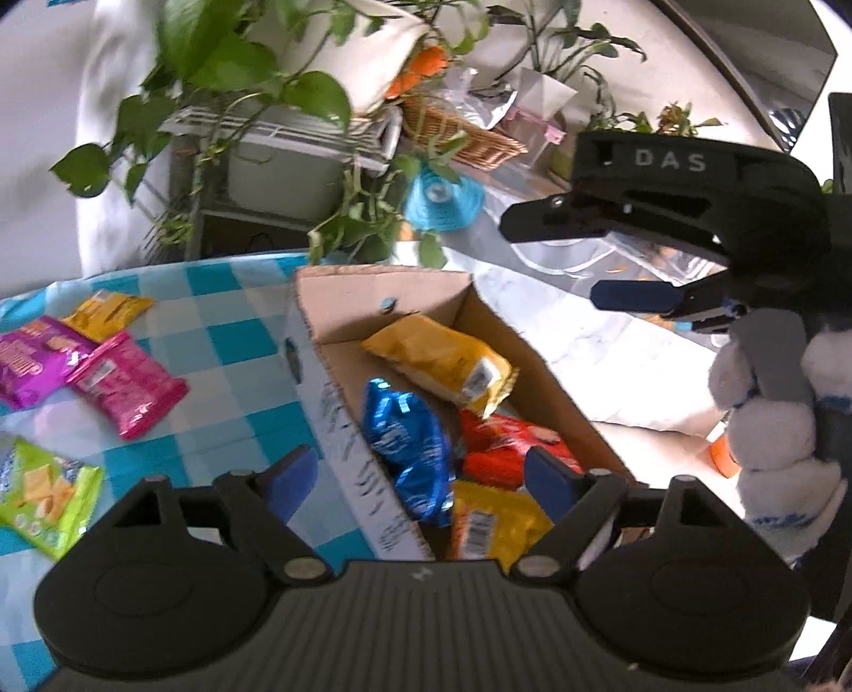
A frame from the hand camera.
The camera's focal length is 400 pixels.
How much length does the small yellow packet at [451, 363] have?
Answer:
0.116 m, roughly.
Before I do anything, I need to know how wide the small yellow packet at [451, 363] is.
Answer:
My estimate is 0.054 m.
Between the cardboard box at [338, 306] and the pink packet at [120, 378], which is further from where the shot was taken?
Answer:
the cardboard box
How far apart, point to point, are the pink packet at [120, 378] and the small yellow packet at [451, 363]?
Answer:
~0.258 m
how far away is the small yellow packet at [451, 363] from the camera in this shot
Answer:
It's about 0.311 m away.
